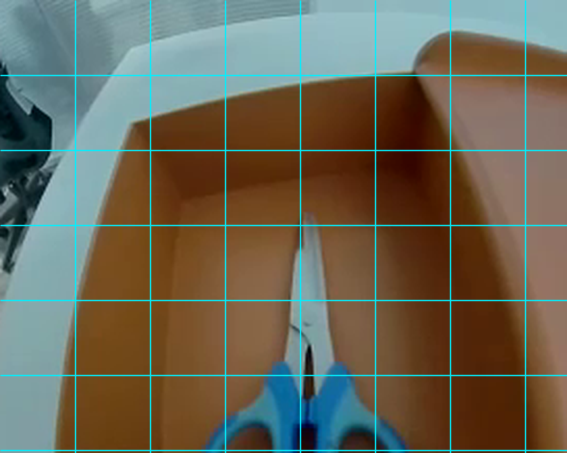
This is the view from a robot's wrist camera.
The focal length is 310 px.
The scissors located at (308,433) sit 97 millimetres from the camera.
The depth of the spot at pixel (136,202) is 140 millimetres.
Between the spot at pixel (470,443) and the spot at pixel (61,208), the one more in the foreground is the spot at pixel (470,443).
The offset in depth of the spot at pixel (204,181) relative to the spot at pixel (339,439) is 90 millimetres.
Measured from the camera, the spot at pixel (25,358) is 139 millimetres away.
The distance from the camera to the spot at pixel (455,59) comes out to 127 millimetres.
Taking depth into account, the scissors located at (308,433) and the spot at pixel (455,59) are 169 millimetres apart.
